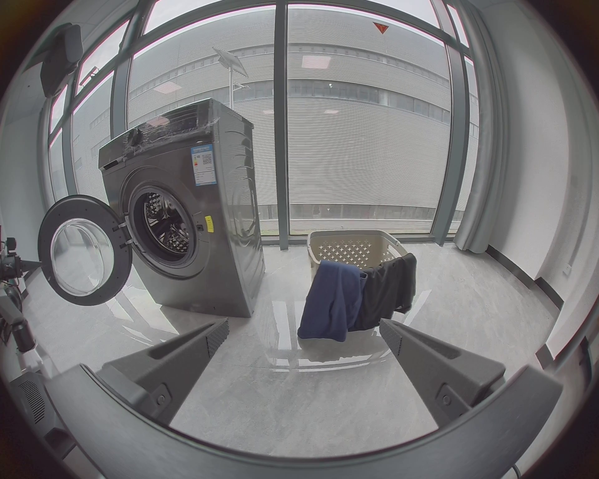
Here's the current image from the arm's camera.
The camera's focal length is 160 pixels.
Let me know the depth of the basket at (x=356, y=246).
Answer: That's 756 mm.
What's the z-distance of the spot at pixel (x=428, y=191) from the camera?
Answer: Around 1210 mm.
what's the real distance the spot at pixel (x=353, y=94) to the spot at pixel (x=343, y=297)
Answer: They're about 1296 mm apart.
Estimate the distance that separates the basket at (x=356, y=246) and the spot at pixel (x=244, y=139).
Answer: Around 688 mm, point to point.
